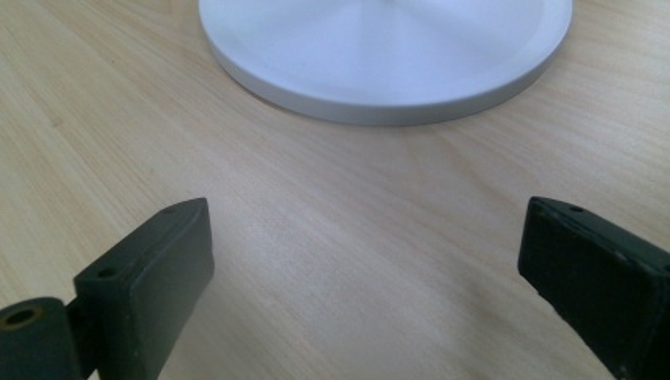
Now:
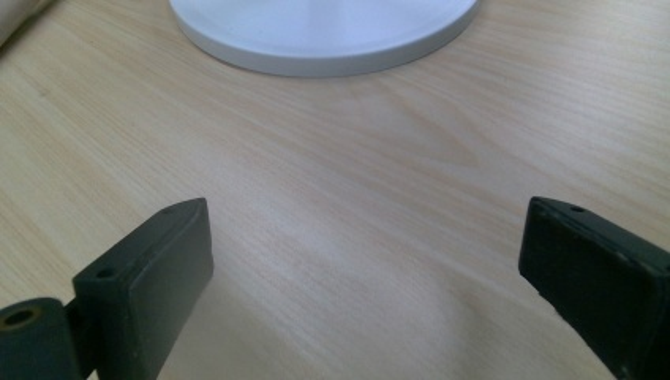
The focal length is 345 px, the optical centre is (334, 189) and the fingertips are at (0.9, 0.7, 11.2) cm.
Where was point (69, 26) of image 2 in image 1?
[89, 40]
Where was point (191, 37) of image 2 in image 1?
[224, 64]
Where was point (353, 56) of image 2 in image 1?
[410, 106]
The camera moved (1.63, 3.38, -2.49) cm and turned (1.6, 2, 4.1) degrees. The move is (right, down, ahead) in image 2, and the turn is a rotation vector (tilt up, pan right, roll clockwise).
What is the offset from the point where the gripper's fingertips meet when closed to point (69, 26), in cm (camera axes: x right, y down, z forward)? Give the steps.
Same point in image 1: (89, 40)
Lens distortion: small
Without the rotation = (89, 40) rotated by (-1.6, -2, -4.1) degrees = (63, 66)
Disparity in y = 66 − 26 = 40 px
Pixels from centre = 66 − 189 = -123 px
Depth = (focal length × move down − pixels from centre × move ahead) / disparity = (345 × 3.38 − (-123) × (-2.49)) / 40 = (1166.1 − 306.27) / 40 = 859.83 / 40 = 21.5 cm
Right of the camera ≈ -16.7 cm
Down from the camera ≈ -10.3 cm
From the fingertips = (right, down, depth) − fingertips = (-16.7, -10.3, 21.5) − (0.9, 0.7, 11.2) = (-17.6, -11.0, 10.3) cm
If I closed now, would that point be between the fingertips? no
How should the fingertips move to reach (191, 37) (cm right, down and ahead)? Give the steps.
Same point in image 1: (224, 64)
Lens distortion: small
Without the rotation = (224, 64) rotated by (-1.6, -2, -4.1) degrees = (203, 82)
Disparity in y = 82 − 37 = 45 px
Pixels from centre = 82 − 189 = -107 px
Depth = (focal length × move down − pixels from centre × move ahead) / disparity = (345 × 3.38 − (-107) × (-2.49)) / 45 = (1166.1 − 266.43) / 45 = 899.67 / 45 = 20.0 cm
Right of the camera ≈ -8.4 cm
Down from the camera ≈ -9.0 cm
From the fingertips = (right, down, depth) − fingertips = (-8.4, -9.0, 20.0) − (0.9, 0.7, 11.2) = (-9.3, -9.7, 8.8) cm
If I closed now, would that point be between the fingertips? no
